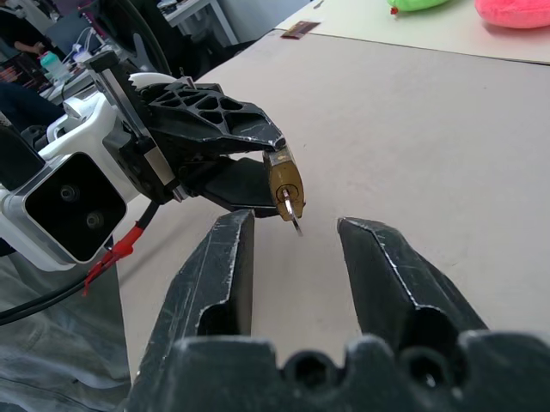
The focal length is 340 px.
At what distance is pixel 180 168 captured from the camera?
0.176 m

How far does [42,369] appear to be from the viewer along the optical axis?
58.2 cm

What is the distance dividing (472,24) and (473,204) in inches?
9.59

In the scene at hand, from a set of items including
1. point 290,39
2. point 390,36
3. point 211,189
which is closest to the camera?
point 211,189

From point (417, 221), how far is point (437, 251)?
0.086 ft

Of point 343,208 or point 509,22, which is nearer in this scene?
point 343,208

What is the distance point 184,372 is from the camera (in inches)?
2.09

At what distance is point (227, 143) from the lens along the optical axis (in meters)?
0.129

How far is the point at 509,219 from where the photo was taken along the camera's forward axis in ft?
0.632

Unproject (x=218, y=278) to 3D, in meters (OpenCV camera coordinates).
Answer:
(-0.010, 0.014, 0.066)

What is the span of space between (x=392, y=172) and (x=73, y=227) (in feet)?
0.694

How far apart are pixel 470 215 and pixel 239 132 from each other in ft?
0.515

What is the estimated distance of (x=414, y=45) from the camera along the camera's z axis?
0.374 metres

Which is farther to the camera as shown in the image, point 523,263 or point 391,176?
point 391,176

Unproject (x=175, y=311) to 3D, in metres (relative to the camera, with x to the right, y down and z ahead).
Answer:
(-0.018, 0.020, 0.063)

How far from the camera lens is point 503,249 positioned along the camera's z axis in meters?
0.182

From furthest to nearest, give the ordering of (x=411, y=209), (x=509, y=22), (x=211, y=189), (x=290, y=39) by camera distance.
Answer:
(x=290, y=39)
(x=509, y=22)
(x=411, y=209)
(x=211, y=189)

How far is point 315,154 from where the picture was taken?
1.028 ft

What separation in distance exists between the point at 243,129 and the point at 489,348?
0.101 meters

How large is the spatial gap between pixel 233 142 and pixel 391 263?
0.253 feet

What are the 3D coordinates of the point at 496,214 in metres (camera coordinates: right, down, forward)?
(0.132, 0.005, 0.198)

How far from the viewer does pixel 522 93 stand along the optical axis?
25.9 cm

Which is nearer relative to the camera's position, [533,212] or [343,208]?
[533,212]
